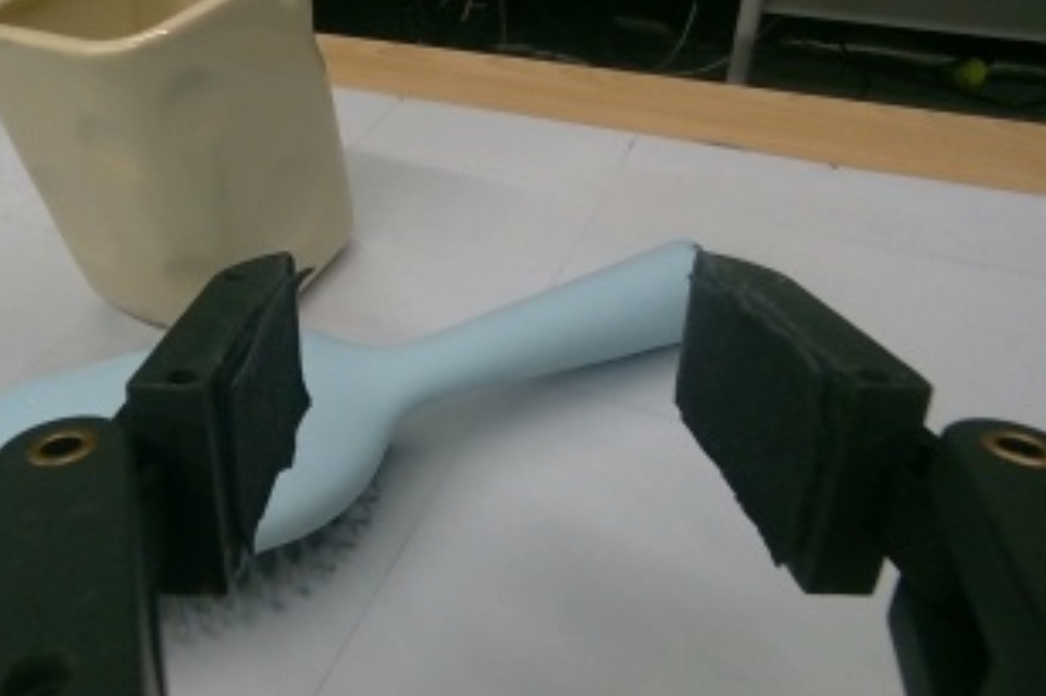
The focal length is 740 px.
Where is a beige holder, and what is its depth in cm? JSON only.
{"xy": [140, 52], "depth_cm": 17.8}
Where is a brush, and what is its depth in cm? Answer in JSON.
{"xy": [606, 317], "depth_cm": 20.7}
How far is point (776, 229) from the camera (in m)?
0.27
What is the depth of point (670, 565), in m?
0.18
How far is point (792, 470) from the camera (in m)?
0.08
